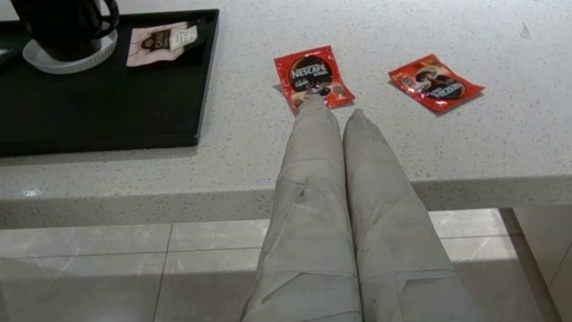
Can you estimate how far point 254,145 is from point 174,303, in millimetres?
976 mm.
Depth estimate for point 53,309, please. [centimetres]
132.9 cm.
